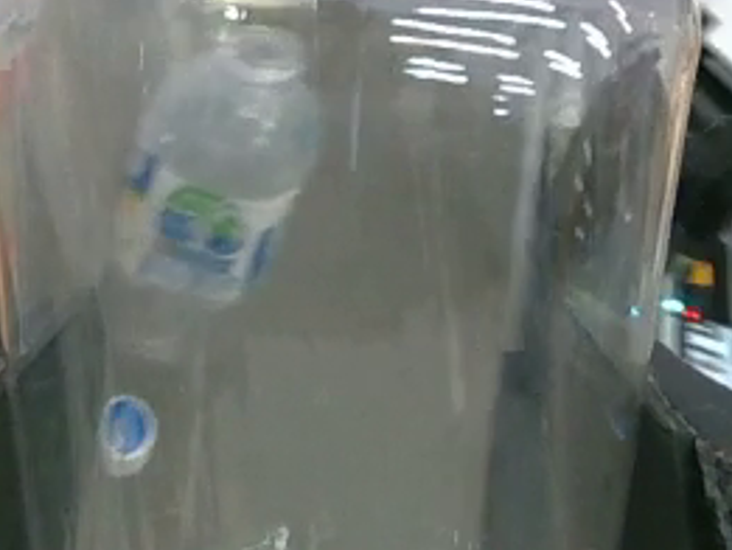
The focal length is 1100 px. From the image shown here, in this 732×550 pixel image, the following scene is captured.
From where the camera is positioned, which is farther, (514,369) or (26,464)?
(26,464)

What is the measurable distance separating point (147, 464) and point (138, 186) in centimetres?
2.4

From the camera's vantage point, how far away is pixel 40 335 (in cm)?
9.2

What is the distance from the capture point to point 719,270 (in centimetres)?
62.9

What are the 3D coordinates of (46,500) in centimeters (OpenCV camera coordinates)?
(-3.0, 2.1, 10.3)

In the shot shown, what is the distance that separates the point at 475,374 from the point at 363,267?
0.013 metres

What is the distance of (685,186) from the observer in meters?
0.487

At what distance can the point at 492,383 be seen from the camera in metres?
0.084

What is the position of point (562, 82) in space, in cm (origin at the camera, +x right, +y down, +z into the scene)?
(1.4, -1.4, 8.0)

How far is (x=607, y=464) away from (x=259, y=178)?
0.141 ft

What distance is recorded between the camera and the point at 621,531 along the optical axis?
0.362 ft

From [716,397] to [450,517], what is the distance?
0.103 feet

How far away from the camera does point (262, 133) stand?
7.4 centimetres

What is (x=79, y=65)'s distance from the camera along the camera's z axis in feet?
0.260

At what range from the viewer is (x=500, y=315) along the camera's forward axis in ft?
0.268

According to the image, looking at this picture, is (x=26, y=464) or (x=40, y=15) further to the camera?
(x=26, y=464)

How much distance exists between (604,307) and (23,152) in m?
0.049

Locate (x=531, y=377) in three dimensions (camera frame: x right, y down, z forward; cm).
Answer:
(1.3, 0.8, 8.6)

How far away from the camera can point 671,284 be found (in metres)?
0.613
